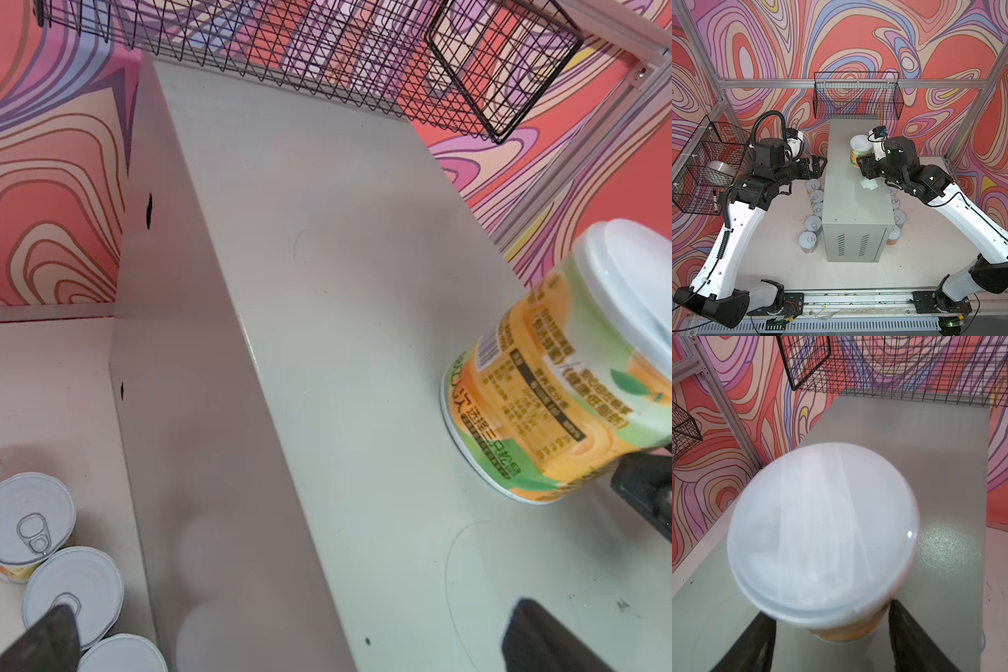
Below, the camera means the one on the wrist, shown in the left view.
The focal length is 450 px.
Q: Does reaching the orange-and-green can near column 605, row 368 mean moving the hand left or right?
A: I'd say right.
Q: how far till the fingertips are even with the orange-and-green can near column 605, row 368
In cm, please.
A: About 7.4 cm along the axis.
